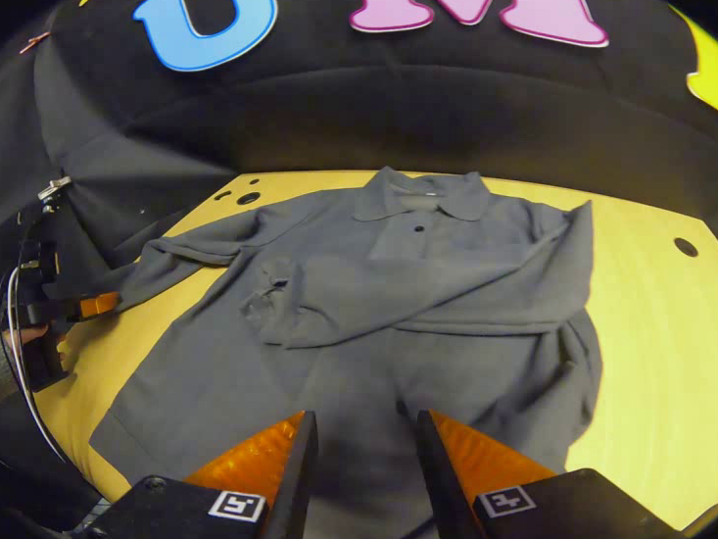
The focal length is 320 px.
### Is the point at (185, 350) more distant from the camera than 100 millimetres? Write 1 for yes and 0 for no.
1

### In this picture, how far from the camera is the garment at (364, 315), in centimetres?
29.7 centimetres

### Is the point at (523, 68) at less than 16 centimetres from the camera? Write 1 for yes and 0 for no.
0

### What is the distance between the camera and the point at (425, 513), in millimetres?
152 millimetres

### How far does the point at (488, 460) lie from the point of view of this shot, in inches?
3.4 inches

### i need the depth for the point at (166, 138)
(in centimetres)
62.7 centimetres

